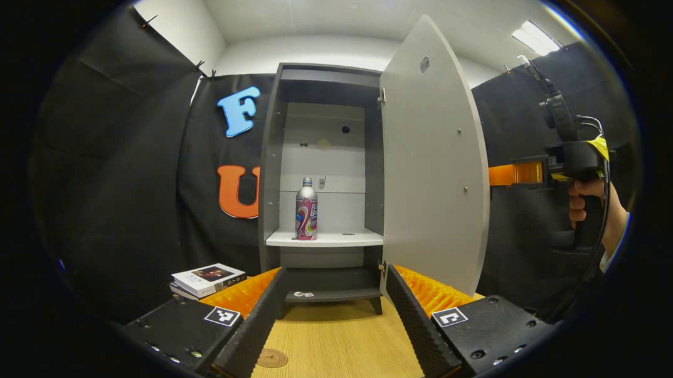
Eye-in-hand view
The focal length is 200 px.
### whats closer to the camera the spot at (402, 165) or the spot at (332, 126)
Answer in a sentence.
The spot at (402, 165) and the spot at (332, 126) differ in depth, and the closer of them is the spot at (402, 165).

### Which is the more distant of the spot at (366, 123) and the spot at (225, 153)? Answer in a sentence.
Of the spot at (366, 123) and the spot at (225, 153), the more distant from the viewpoint is the spot at (225, 153).

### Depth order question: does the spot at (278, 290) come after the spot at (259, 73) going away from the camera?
no

